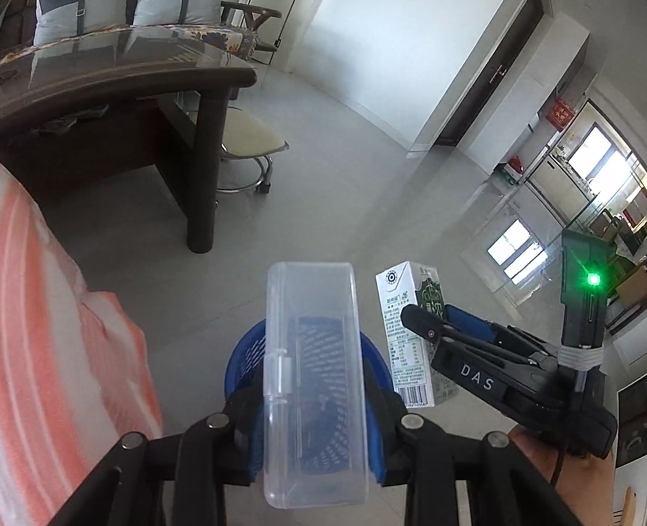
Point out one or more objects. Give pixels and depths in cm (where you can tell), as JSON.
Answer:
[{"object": "orange striped cloth", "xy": [11, 340]}, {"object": "dark curved desk", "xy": [96, 89]}, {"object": "clear plastic box", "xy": [312, 378]}, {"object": "blue mesh trash basket", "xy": [248, 355]}, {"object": "carton", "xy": [407, 336], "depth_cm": 20.8}]

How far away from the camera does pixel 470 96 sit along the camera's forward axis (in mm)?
2143

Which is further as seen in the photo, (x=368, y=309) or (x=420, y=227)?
(x=420, y=227)

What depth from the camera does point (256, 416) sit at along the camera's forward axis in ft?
0.253

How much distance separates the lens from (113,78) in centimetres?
27.2

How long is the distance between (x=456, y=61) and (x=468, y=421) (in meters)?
1.969

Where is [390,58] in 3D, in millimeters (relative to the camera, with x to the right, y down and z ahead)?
(492, -1502, 1695)

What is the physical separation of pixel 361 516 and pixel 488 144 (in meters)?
3.250

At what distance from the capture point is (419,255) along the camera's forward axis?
112.1 cm

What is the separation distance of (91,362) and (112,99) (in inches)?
14.84

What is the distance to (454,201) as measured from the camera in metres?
1.690

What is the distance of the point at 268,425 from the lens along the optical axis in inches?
3.15

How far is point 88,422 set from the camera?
0.091 meters

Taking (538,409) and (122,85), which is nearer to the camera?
(538,409)

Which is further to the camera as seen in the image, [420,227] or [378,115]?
[378,115]

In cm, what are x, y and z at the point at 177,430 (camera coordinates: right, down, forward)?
(-28.5, 32.3, 44.8)

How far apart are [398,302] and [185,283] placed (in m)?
0.590

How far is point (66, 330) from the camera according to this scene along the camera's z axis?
11.5cm
